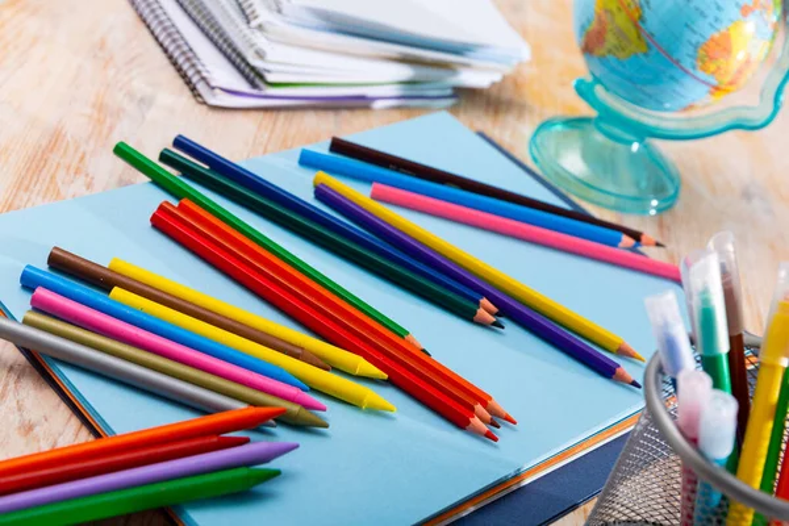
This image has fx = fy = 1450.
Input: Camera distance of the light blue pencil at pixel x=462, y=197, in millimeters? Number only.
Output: 638
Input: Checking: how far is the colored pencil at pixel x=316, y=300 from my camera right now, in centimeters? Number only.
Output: 54.4
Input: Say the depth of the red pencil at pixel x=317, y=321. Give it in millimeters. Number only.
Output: 535
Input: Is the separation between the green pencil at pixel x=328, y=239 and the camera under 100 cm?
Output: Yes.
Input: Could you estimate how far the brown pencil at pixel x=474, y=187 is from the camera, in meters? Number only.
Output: 0.647
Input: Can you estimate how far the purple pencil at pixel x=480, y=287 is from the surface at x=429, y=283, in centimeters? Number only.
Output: 2.2
